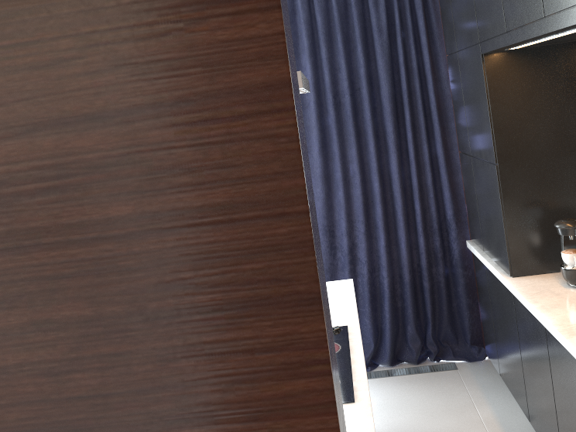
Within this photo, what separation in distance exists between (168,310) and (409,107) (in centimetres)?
397

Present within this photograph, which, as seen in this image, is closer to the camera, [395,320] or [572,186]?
[572,186]

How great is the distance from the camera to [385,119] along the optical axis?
4311 mm

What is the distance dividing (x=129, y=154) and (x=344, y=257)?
13.4 feet

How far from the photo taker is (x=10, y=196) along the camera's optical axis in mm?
458

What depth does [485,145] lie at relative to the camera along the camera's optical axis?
3506 mm

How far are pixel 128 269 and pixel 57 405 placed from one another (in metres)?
0.11

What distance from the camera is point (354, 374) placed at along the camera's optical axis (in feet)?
8.36

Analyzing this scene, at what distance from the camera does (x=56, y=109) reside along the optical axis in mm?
447

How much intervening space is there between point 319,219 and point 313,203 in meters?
3.92

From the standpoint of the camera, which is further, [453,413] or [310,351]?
[453,413]

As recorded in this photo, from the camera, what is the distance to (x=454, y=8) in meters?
3.71

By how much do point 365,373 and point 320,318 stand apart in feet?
7.07

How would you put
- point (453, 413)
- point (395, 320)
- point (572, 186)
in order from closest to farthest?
point (572, 186) → point (453, 413) → point (395, 320)

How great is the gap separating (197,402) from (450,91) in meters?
4.07

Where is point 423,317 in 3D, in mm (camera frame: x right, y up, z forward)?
(876, -646, 4579)

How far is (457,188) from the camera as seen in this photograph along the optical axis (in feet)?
14.4

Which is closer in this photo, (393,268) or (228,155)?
(228,155)

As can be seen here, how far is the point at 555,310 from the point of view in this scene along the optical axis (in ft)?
9.57

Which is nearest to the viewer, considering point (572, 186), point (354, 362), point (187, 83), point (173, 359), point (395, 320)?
point (187, 83)

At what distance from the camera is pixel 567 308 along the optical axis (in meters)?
2.91

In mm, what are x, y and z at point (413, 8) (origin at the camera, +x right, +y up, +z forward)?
(805, 1316, 4249)

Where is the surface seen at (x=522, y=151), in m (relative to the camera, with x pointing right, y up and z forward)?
(1.14, 0.32, 3.34)
